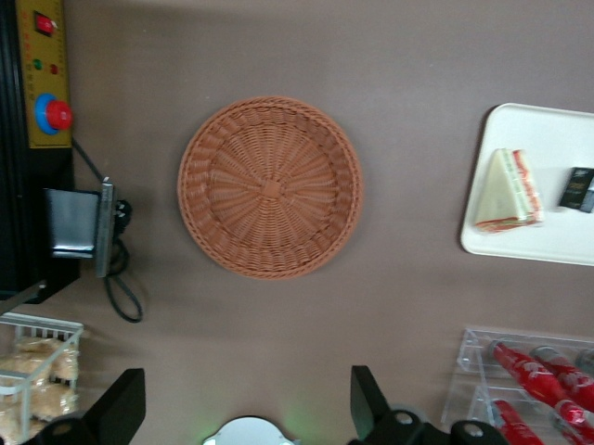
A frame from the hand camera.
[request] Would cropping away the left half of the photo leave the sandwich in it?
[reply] Yes.
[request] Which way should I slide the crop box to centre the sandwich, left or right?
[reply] Right.
